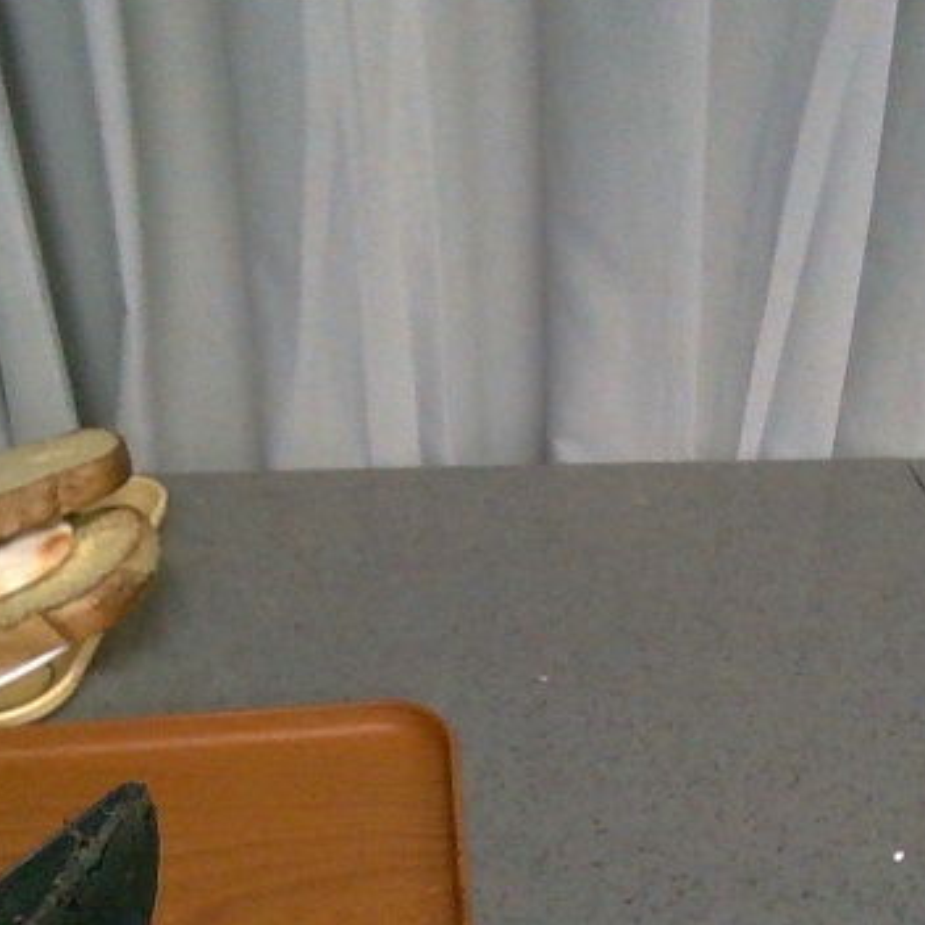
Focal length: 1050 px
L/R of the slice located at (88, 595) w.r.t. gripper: left
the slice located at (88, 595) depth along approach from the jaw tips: 33 cm
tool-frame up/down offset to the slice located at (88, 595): down 17 cm
